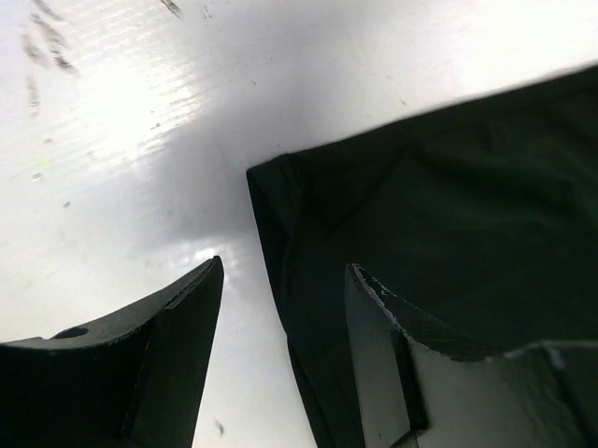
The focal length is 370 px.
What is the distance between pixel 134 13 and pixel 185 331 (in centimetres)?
12.2

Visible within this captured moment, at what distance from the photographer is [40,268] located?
0.552 ft

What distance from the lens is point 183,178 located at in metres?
0.165

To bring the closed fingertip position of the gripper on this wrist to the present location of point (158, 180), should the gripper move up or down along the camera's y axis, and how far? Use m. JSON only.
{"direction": "up", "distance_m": 0.038}

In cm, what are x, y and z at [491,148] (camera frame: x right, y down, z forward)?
(9.7, -3.9, 18.3)

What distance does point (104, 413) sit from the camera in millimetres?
64

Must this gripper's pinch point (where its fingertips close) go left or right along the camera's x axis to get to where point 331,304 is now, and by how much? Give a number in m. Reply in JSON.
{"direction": "right", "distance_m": 0.024}

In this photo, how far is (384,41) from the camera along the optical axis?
0.159m

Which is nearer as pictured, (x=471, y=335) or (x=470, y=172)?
(x=470, y=172)

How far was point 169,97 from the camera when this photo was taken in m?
0.153

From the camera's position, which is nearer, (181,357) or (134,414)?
(134,414)

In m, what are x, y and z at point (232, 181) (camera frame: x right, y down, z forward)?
(-0.030, -0.021, 0.169)

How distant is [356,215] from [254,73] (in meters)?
0.082

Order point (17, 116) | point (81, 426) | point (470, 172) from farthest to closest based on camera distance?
point (470, 172)
point (17, 116)
point (81, 426)

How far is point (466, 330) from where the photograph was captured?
0.224 m

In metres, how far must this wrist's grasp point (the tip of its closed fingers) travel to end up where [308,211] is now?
0.041

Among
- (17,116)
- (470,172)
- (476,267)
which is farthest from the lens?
(476,267)

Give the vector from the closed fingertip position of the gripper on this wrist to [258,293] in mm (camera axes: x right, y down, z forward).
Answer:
(-15, 18, 43)

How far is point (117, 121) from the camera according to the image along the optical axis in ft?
0.500

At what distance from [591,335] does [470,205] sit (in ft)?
0.475

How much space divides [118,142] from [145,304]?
9.0 cm

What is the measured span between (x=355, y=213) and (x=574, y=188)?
0.126 metres

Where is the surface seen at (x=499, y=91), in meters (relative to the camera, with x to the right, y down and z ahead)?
(0.098, -0.066, 0.176)

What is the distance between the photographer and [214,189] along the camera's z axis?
0.556 feet

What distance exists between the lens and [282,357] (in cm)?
21.0

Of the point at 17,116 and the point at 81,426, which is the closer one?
the point at 81,426

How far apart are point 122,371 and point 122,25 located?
0.133 m
